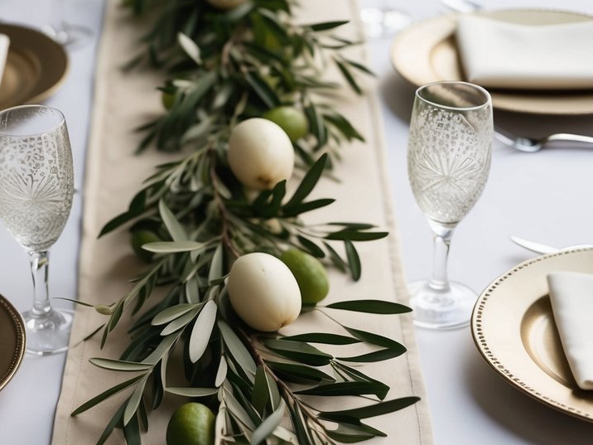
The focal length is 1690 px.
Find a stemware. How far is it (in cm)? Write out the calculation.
Location: (447, 186)
Opposite edges: (439, 326), (453, 83)
Apparent size = √((453 − 439)² + (326 − 83)²) = 243 px
Physical size ≈ 20.7 cm
Distance = focal length × physical size / apparent size = 1690 × 20.7 / 243 = 144.0 cm
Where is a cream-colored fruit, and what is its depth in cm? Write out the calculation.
Location: (264, 292)
Opposite edges: (241, 257), (285, 324)
Apparent size = √((285 − 241)² + (324 − 257)²) = 80 px
Physical size ≈ 6.6 cm
Distance = focal length × physical size / apparent size = 1690 × 6.6 / 80 = 139.4 cm
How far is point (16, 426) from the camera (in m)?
1.394
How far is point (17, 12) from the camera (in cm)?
193.4
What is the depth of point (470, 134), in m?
1.419
